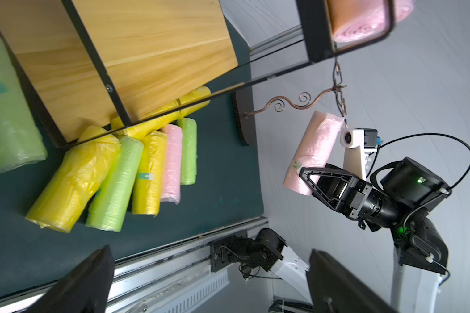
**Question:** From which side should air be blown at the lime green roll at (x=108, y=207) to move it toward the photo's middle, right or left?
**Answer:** Left.

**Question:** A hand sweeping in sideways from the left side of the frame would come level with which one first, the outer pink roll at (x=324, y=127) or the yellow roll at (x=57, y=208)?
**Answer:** The yellow roll.

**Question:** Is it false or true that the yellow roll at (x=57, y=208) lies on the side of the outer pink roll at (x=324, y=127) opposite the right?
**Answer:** True.

